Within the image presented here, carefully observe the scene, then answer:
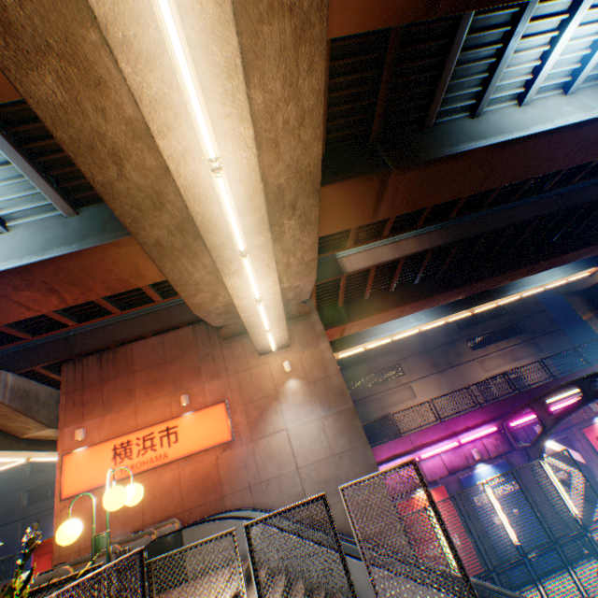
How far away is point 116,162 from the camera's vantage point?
5148mm

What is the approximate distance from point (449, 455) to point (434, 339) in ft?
87.6

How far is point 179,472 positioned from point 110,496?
9.34 m

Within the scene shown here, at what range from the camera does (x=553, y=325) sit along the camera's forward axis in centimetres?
4050

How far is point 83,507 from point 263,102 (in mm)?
15022

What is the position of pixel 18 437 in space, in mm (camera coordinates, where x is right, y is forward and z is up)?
(-13844, 14742, -6841)

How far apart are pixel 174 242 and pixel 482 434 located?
1756 cm

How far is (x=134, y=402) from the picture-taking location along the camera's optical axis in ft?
43.2

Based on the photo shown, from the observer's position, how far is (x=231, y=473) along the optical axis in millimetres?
11789

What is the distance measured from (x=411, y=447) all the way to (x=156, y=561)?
1497cm

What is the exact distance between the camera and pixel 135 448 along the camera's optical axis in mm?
12141

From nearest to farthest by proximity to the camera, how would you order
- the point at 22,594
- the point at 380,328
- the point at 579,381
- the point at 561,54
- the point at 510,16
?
the point at 22,594 → the point at 510,16 → the point at 561,54 → the point at 579,381 → the point at 380,328

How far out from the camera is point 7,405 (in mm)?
13156

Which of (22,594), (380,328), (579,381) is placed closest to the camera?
(22,594)

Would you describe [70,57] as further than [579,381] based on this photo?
No

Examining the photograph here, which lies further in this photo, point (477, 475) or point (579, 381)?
point (477, 475)

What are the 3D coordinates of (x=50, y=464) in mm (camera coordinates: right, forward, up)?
(-28391, 34219, -18981)

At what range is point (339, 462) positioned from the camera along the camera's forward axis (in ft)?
38.9

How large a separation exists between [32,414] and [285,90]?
1790 centimetres

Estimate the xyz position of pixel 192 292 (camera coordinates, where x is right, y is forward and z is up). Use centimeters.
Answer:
(-323, 911, 19)

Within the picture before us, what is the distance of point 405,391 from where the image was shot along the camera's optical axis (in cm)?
3734

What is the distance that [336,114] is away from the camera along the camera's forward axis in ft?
27.3
